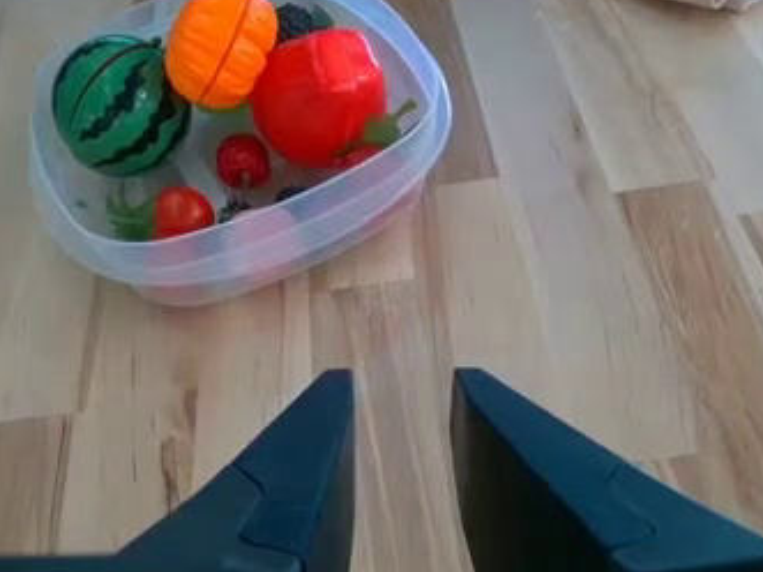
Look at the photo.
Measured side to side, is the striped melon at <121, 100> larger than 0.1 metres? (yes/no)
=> No
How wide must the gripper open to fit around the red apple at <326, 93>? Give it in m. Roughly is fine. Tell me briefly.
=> Around 0.05 metres across.
